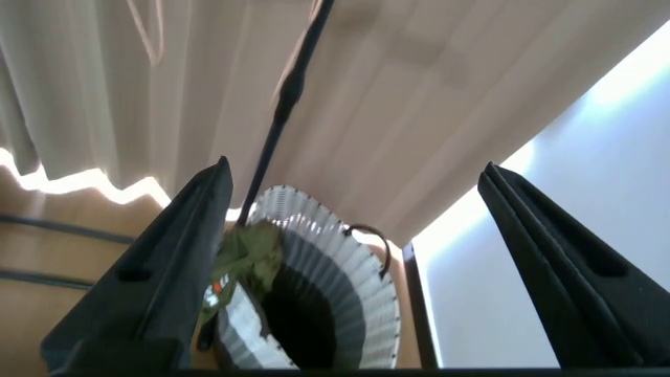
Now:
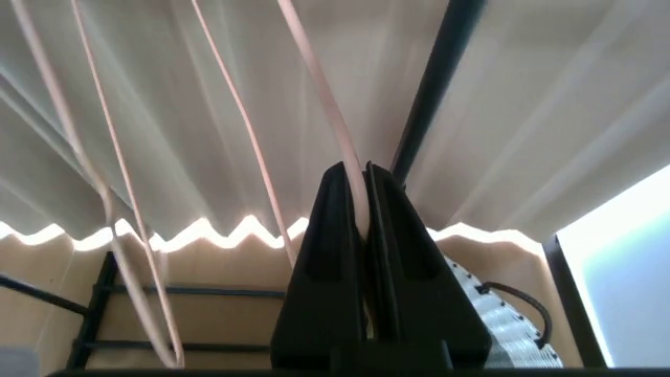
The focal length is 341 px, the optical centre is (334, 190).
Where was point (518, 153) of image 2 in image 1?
[388, 156]
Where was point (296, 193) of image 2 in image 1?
[203, 156]
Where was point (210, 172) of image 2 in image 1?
[128, 107]
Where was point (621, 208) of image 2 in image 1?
[454, 217]
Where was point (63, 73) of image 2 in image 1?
out of view
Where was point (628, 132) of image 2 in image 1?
[458, 151]
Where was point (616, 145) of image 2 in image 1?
[451, 160]
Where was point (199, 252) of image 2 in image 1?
[85, 201]
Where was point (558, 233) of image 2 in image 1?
[413, 240]
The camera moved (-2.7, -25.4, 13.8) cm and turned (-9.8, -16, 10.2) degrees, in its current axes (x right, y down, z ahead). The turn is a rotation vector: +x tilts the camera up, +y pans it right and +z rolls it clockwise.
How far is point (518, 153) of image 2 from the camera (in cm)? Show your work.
In image 1: (388, 156)
Lens distortion: small
Without the rotation = (388, 156) rotated by (9.8, 16, -10.2) degrees = (483, 70)
Parallax in y = 70 - 153 = -83 px
Pixels from centre = 70 - 190 = -120 px
Depth = (focal length · move down - pixels from centre · move ahead) / parallax = (341 · (-25.4) - (-120) · 13.8) / (-83) = (-8661.4 - (-1656)) / (-83) = -7005.4 / (-83) = 84.4 cm
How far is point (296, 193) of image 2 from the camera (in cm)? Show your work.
In image 1: (203, 156)
Lens distortion: small
Without the rotation = (203, 156) rotated by (9.8, 16, -10.2) degrees = (293, 115)
Parallax in y = 115 - 193 = -78 px
Pixels from centre = 115 - 190 = -75 px
Depth = (focal length · move down - pixels from centre · move ahead) / parallax = (341 · (-25.4) - (-75) · 13.8) / (-78) = (-8661.4 - (-1035)) / (-78) = -7626.4 / (-78) = 97.8 cm
